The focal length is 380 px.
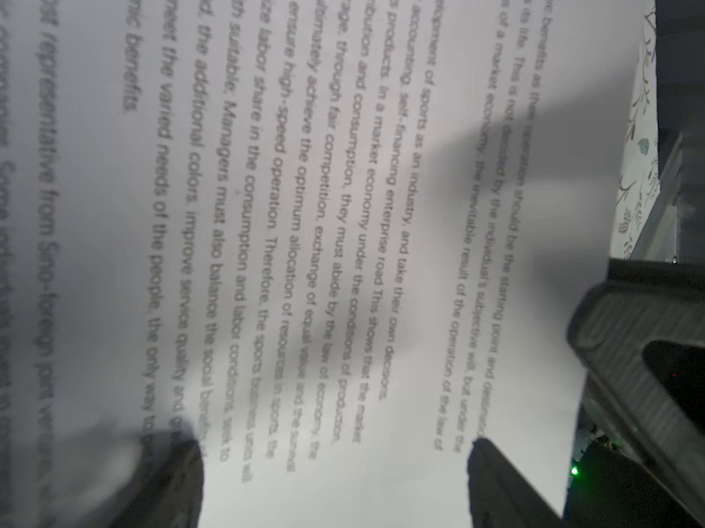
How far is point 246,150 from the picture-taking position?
3.31 inches

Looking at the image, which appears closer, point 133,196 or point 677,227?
point 133,196

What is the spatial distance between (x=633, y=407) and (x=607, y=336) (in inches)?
0.64

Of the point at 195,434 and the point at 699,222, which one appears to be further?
the point at 699,222

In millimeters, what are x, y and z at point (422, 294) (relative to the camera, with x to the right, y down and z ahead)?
(20, 8, 111)

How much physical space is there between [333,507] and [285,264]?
74mm

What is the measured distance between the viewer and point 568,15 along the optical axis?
10.2cm

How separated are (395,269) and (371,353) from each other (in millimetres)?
24

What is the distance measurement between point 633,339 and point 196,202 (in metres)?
0.102

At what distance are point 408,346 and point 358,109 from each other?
6.4 cm

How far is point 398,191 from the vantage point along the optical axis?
3.98 inches

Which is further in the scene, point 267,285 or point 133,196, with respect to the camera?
point 267,285

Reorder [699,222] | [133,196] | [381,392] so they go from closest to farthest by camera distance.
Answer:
[133,196] → [381,392] → [699,222]

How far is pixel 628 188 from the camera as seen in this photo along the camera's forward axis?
28.9cm

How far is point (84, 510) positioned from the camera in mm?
79

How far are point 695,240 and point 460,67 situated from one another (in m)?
0.512

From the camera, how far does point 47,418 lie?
2.81 inches

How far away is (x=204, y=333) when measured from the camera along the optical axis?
8.8 cm

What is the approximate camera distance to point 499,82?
0.103 metres

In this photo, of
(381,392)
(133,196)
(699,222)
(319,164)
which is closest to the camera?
(133,196)

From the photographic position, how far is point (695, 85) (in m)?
0.341

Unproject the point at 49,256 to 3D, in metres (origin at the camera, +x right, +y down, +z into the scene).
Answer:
(-0.055, -0.001, 0.066)

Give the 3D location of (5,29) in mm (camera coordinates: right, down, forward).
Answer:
(-55, -35, 56)
